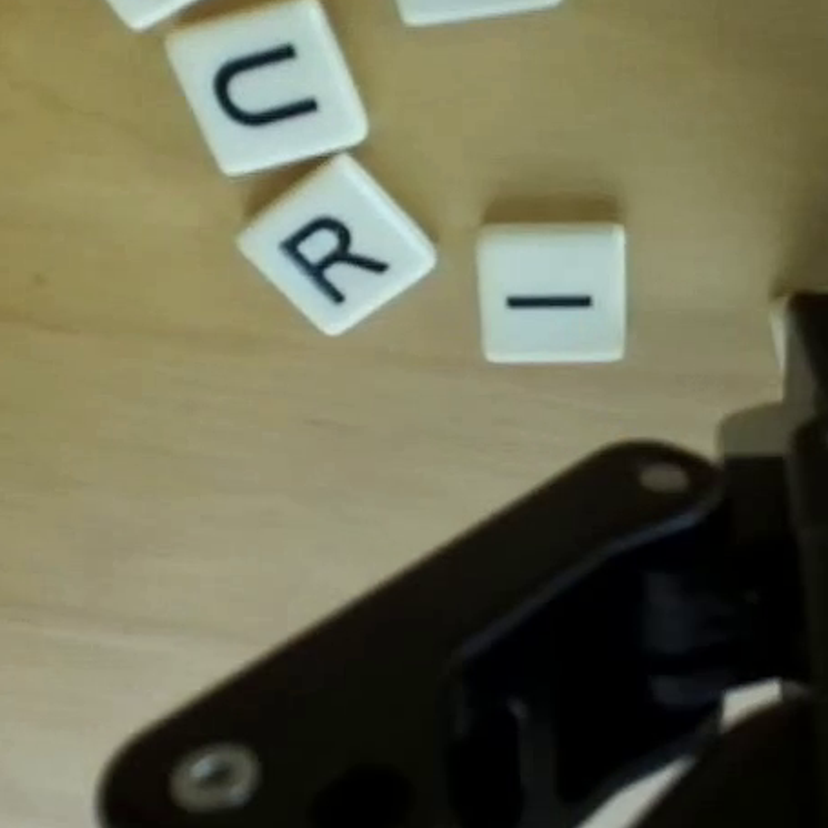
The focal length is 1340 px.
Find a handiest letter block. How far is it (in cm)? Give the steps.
Position in the image: (255, 60)
Edges: (196, 116), (343, 57)
Size in pixels = sqrt((343 - 196)^2 + (116 - 57)^2) = 158 px
True size: about 1.9 cm
Distance from the camera = focal length * true size / size in pixels = 1340 * 1.9 / 158 = 16.1 cm
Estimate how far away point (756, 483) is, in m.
0.130
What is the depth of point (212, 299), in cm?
17.5
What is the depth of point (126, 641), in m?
0.204
